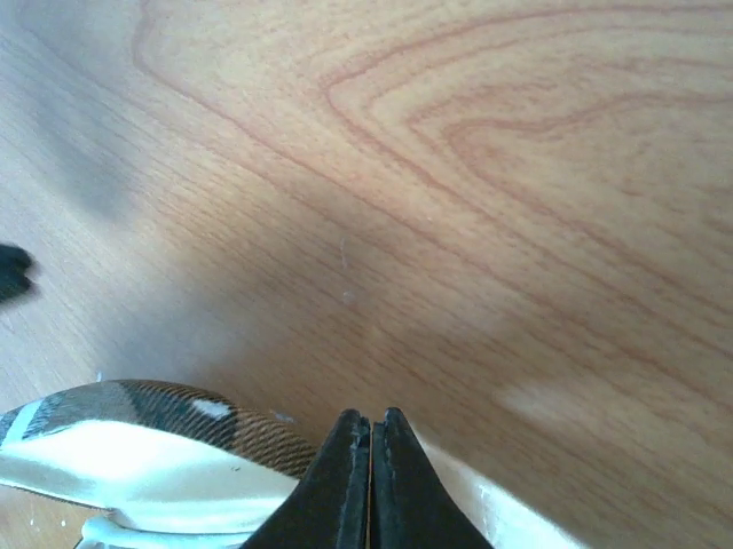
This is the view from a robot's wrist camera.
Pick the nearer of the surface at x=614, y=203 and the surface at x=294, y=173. The surface at x=614, y=203.
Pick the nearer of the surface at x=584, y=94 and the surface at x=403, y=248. The surface at x=584, y=94.
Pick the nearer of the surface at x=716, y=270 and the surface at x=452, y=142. The surface at x=716, y=270.
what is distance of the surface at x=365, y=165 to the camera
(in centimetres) 10.1 centimeters.
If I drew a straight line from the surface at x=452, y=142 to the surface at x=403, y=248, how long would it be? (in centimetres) 2.4 centimeters.
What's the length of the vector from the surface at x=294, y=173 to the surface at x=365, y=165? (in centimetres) 2.2 centimeters.
